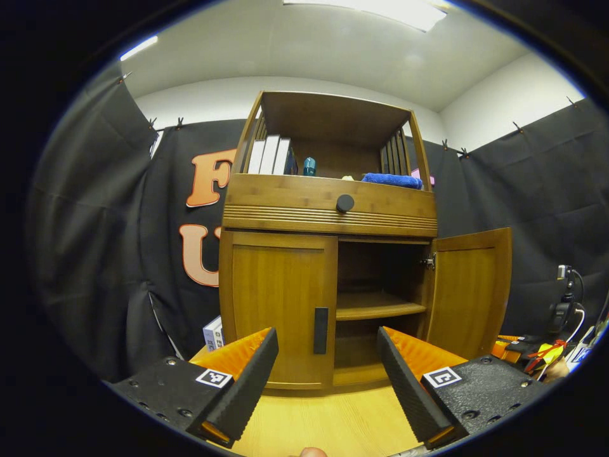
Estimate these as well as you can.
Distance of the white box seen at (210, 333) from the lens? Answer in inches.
Its depth is about 20.5 inches.
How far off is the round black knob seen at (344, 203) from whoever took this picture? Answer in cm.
44.3 centimetres or so.
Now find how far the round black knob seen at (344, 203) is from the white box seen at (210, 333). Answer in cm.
approx 60.1 centimetres
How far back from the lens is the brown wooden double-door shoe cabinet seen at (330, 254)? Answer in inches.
18.5 inches from the camera.
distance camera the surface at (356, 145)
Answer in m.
Looks like 0.932 metres.
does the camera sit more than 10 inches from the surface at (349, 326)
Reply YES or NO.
YES
